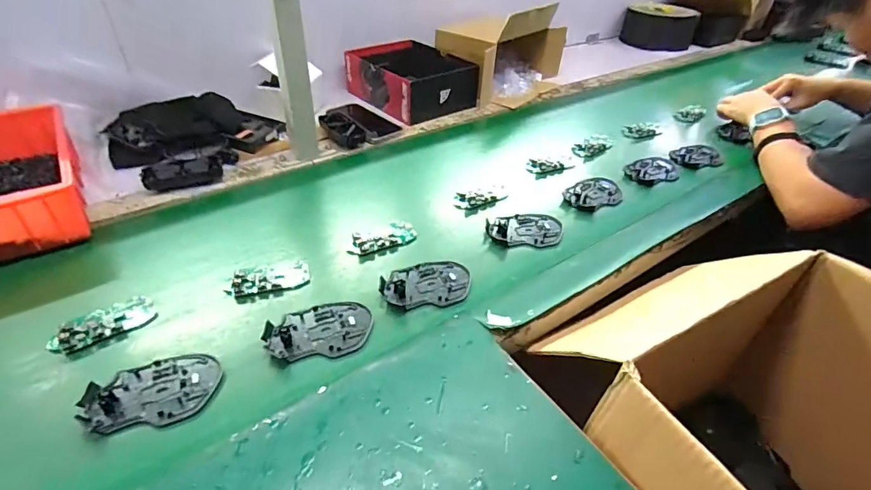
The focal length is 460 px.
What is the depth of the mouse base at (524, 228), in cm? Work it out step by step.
Edges: (485, 230), (562, 230)
True size ≈ 11.4 cm
Apparent size = 562 - 485 = 77 px
Depth = focal length * true size / apparent size = 460 * 11.4 / 77 = 68.1 cm
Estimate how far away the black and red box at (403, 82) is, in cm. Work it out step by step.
Edges: (348, 91), (479, 67)
True size ≈ 28.9 cm
Apparent size = sqrt((479 - 348)^2 + (91 - 67)^2) = 133 px
Depth = focal length * true size / apparent size = 460 * 28.9 / 133 = 100.0 cm
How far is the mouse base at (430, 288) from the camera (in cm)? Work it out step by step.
Edges: (378, 290), (471, 281)
True size ≈ 11.6 cm
Apparent size = sqrt((471 - 378)^2 + (290 - 281)^2) = 93 px
Depth = focal length * true size / apparent size = 460 * 11.6 / 93 = 57.4 cm
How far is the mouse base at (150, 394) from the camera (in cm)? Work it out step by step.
Edges: (75, 416), (224, 378)
True size ≈ 14.8 cm
Apparent size = sqrt((224 - 75)^2 + (416 - 378)^2) = 154 px
Depth = focal length * true size / apparent size = 460 * 14.8 / 154 = 44.2 cm
